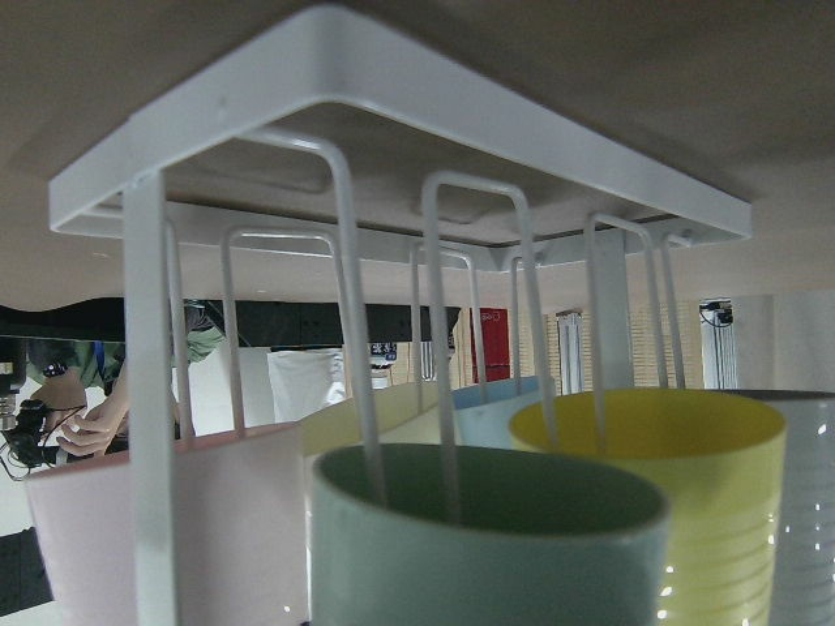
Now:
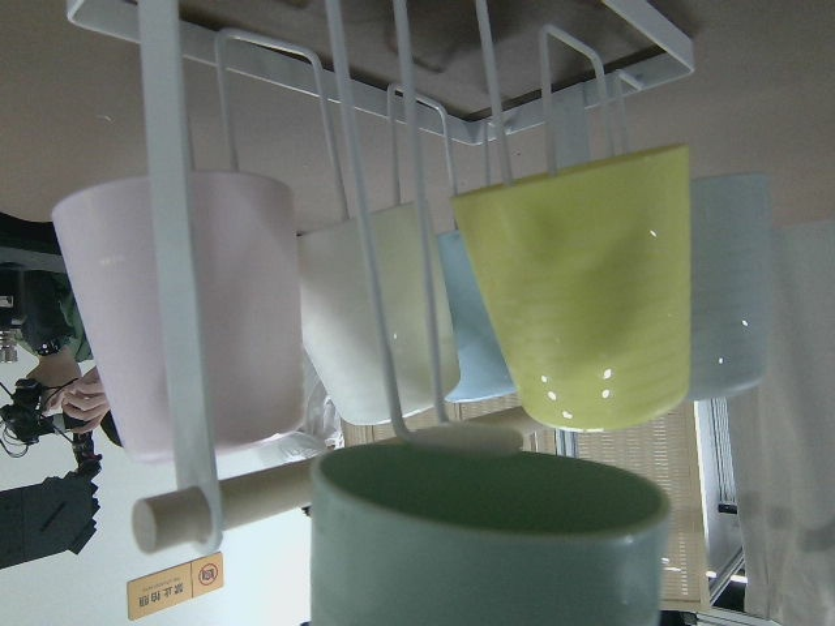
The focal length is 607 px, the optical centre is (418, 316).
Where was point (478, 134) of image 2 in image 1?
[504, 262]
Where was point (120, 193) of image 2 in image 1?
[99, 486]
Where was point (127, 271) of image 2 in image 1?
[106, 573]
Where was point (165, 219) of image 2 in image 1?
[147, 558]
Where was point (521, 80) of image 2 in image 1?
[555, 226]
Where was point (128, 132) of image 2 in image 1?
hidden
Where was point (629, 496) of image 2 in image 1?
on the gripper
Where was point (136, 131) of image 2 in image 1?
hidden
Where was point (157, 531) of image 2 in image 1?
out of view
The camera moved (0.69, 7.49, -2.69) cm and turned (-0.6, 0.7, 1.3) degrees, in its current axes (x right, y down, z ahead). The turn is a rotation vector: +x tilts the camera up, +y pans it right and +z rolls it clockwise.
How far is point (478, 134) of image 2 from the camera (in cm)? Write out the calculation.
In image 1: (504, 262)
Lens distortion: small
Corrected for the turn = (504, 262) rotated by (0.6, -0.7, -1.3) degrees = (495, 254)
Parallax in y = 254 - 134 = 120 px
Pixels from centre = 254 - 316 = -62 px
Depth = (focal length × move down - pixels from centre × move ahead) / parallax = (607 × 7.49 - (-62) × (-2.69)) / 120 = (4546.43 - 166.78) / 120 = 4379.65 / 120 = 36.5 cm
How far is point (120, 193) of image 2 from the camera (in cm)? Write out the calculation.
In image 1: (99, 486)
Lens distortion: small
Corrected for the turn = (99, 486) rotated by (0.6, -0.7, -1.3) degrees = (94, 488)
Parallax in y = 488 - 193 = 295 px
Pixels from centre = 488 - 316 = 172 px
Depth = (focal length × move down - pixels from centre × move ahead) / parallax = (607 × 7.49 - 172 × (-2.69)) / 295 = (4546.43 - (-462.68)) / 295 = 5009.11 / 295 = 17.0 cm
